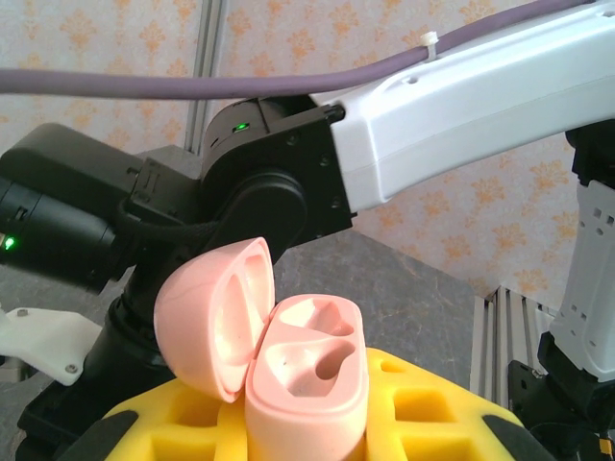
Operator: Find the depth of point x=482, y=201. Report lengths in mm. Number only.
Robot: 680
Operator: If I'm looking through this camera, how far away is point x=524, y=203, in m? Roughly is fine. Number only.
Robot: 0.65
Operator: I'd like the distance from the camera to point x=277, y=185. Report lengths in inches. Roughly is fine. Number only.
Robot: 6
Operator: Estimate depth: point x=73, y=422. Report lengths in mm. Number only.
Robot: 192
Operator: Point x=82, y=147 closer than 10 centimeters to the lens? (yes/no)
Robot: no
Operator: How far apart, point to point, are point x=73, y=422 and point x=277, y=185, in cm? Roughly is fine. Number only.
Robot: 16
